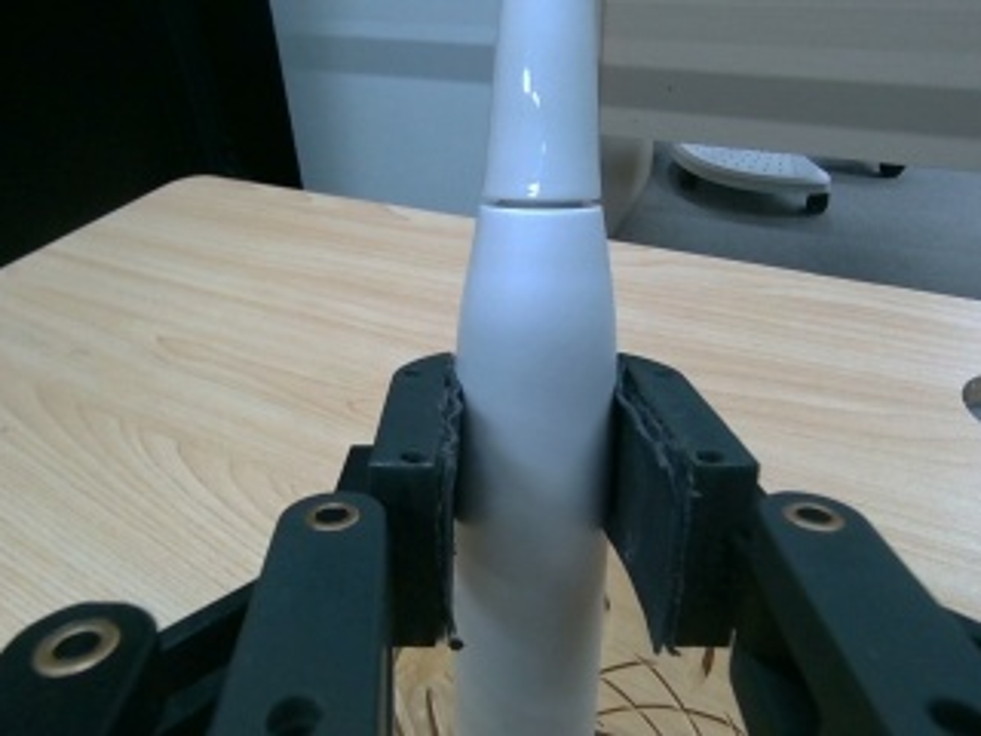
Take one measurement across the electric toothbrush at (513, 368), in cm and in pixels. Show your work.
Real size ~ 2.2 cm
Edges: (458, 368), (614, 368)
Size in the image = 614 - 458 = 156 px
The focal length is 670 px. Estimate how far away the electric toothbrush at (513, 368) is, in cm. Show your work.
Depth = focal length * real size / size in the image = 670 * 2.2 / 156 = 9.4 cm
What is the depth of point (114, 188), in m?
1.334
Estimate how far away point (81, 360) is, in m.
0.332
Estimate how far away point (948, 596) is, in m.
0.205
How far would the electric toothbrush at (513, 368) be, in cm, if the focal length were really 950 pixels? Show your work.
Depth = focal length * real size / size in the image = 950 * 2.2 / 156 = 13.4 cm
